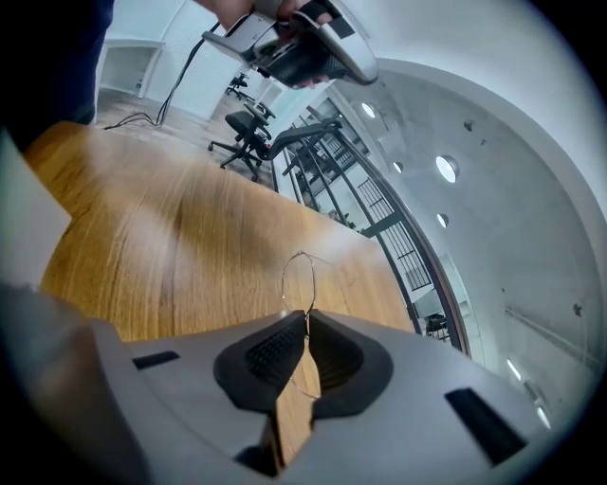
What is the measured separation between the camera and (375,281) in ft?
1.275

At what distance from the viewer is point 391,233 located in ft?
18.178

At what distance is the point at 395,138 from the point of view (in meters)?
3.840

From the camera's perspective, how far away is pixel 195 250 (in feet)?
0.382

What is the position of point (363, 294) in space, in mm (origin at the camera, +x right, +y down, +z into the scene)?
(129, 120, 308)

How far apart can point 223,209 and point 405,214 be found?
910mm

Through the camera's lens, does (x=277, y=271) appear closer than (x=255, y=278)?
No

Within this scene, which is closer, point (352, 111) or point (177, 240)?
point (177, 240)

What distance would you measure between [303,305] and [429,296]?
21.312 feet

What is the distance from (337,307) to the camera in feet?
0.728

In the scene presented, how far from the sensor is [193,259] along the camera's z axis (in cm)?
11.1

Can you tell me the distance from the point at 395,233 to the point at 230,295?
21.421 feet

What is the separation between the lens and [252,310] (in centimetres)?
13.1

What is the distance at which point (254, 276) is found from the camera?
0.151 m

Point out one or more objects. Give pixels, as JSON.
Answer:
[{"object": "glasses", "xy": [298, 281]}]

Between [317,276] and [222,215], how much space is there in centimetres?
16.2

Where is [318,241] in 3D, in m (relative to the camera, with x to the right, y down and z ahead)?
(0.021, -0.002, 0.279)

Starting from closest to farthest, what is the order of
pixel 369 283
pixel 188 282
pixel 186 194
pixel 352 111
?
pixel 188 282, pixel 186 194, pixel 369 283, pixel 352 111
